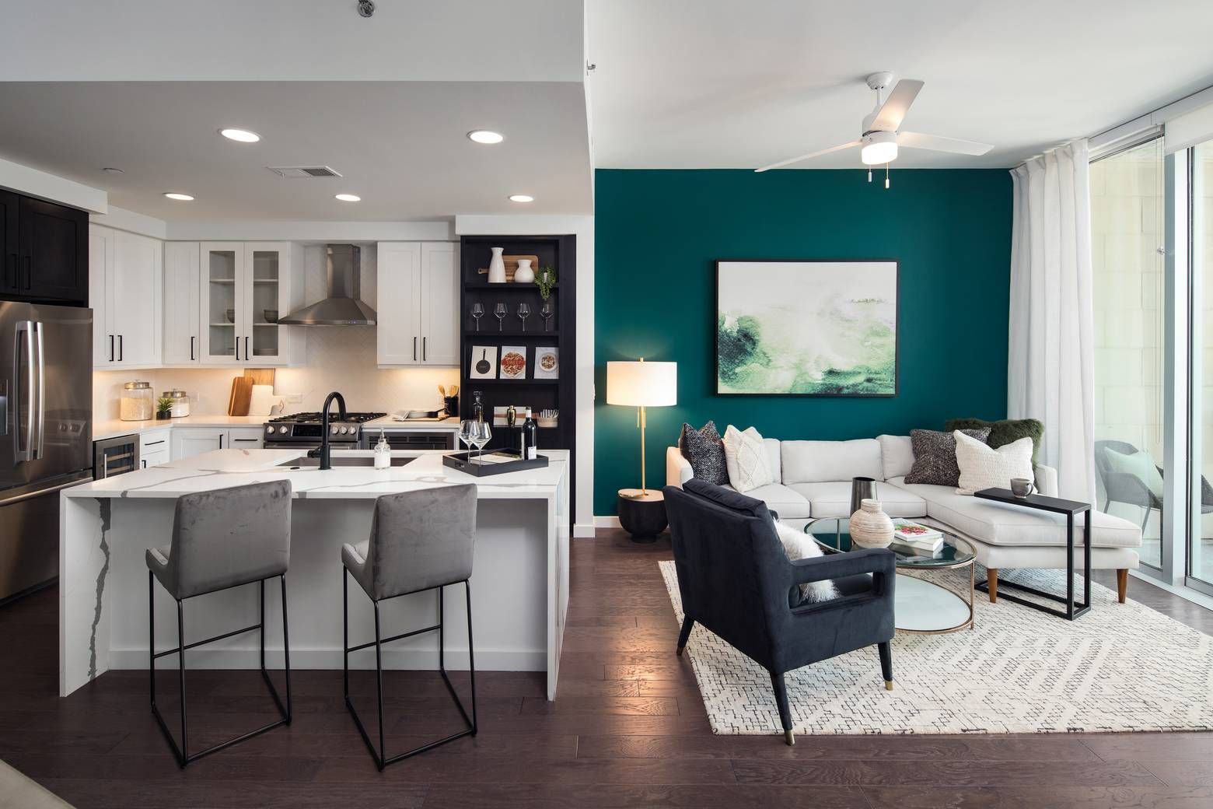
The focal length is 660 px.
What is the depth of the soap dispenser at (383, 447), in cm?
306.4
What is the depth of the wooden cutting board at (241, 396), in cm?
560.2
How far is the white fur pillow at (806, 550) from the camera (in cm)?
264.1
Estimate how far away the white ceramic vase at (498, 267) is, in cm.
509.8
